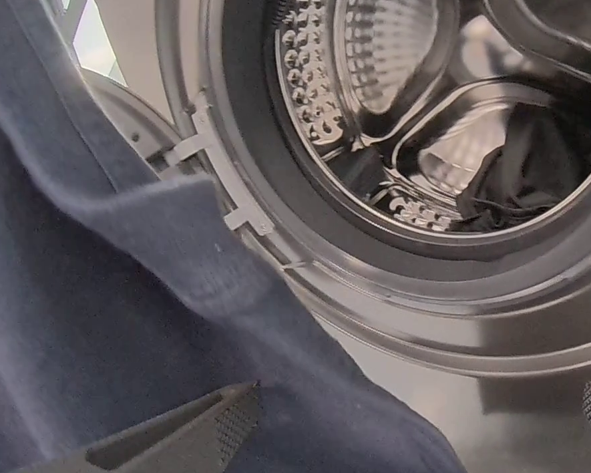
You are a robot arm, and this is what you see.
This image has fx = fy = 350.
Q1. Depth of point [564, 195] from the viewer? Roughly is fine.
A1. 10 in

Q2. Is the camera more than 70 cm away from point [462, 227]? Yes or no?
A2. no

